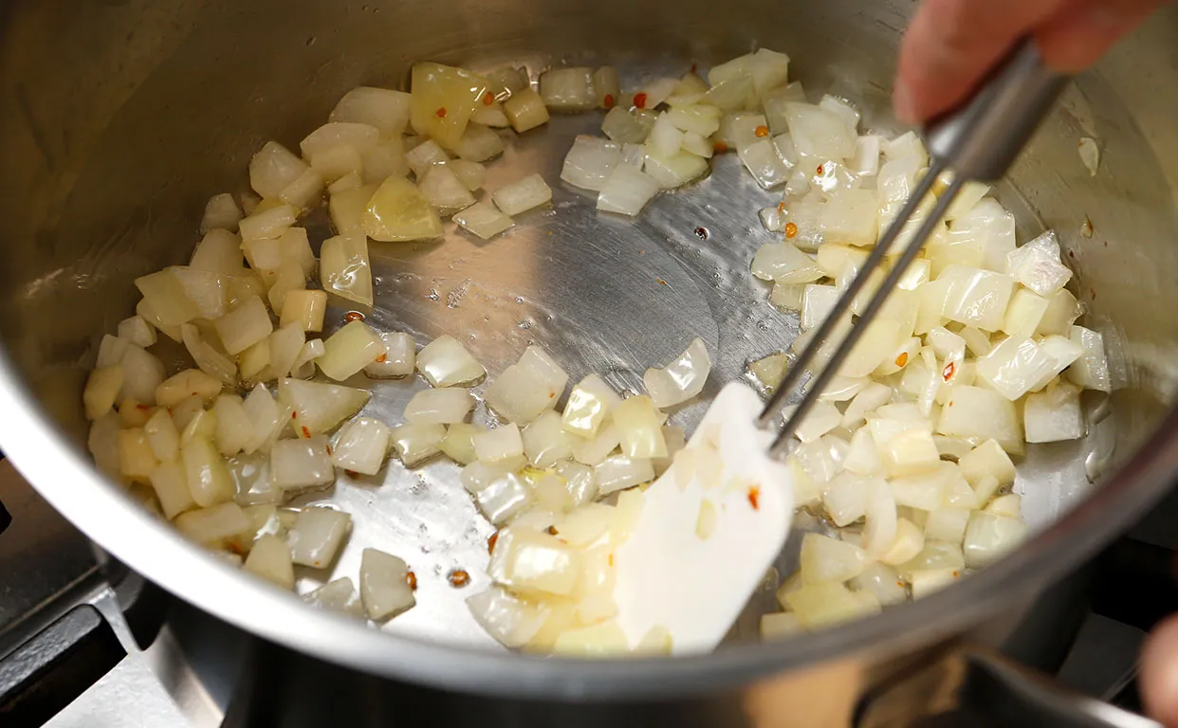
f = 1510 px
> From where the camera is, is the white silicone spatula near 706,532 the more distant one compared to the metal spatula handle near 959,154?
yes
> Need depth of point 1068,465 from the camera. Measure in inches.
15.6in.
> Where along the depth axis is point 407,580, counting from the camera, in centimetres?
I'd say 37.1cm.
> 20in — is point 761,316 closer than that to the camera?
yes
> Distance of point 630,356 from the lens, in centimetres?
41.3cm from the camera.
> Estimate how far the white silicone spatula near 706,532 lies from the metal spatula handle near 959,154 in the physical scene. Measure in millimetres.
Somewhere around 108mm.
